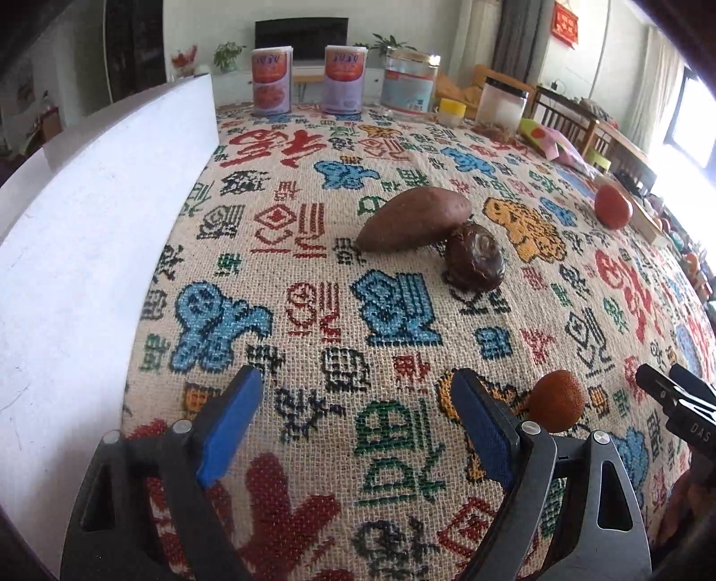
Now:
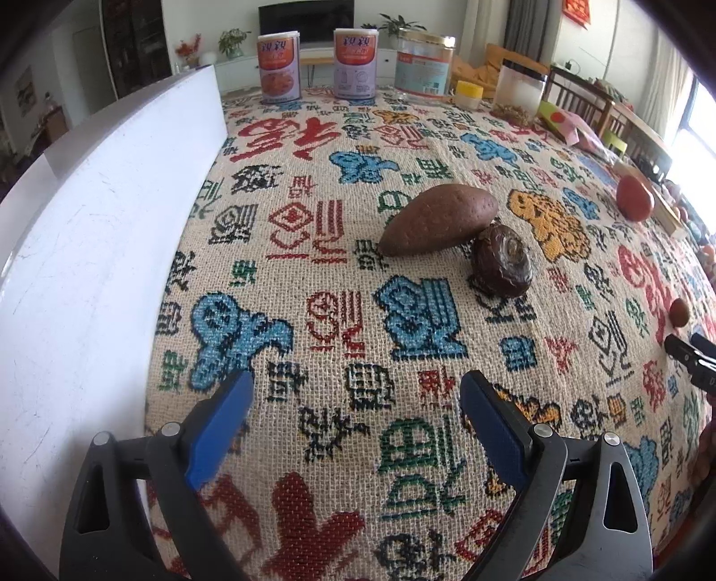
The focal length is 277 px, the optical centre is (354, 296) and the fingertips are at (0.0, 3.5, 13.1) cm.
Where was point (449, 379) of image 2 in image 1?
[424, 365]
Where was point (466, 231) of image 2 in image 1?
[438, 229]
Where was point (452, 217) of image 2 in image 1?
[424, 215]
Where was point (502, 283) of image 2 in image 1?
[475, 276]
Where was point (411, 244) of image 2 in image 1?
[386, 240]
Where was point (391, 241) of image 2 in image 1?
[368, 237]
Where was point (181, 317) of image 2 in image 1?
[167, 304]
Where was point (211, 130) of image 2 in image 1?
[204, 136]
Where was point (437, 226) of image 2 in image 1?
[410, 224]
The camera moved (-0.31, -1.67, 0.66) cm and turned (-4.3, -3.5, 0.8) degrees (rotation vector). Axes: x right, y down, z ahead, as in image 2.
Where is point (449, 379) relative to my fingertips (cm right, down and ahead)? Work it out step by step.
Match in image 1: (424, 365)
Lens distortion: too large to triangulate
Depth ≈ 12.4 cm
Right of the camera ≈ 4.6 cm
Down from the camera ≈ 4.1 cm
Offset = (right, down, depth) - fingertips = (4.6, 4.1, 12.4) - (0.0, 3.5, 13.1) = (4.6, 0.6, -0.7) cm
Is that point where the fingertips would close? maybe
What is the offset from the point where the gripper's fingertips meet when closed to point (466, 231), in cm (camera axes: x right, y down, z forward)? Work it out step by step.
Match in image 1: (438, 229)
Lens distortion: small
Corrected for the turn = (438, 229) rotated by (4.3, 3.5, -0.8) degrees = (458, 204)
Shift in y = 204 - 231 = -27 px
Pixels from centre = 204 - 296 = -92 px
Depth = (focal length * move down - pixels from centre * move ahead) / shift = (277 * (-1.67) - (-92) * 0.66) / (-27) = (-462.59 - (-60.72)) / (-27) = -401.87 / (-27) = 14.9 cm
Right of the camera ≈ 6.5 cm
Down from the camera ≈ -3.8 cm
Offset = (right, down, depth) - fingertips = (6.5, -3.8, 14.9) - (0.0, 3.5, 13.1) = (6.5, -7.3, 1.8) cm
Is that point where the fingertips would close? no
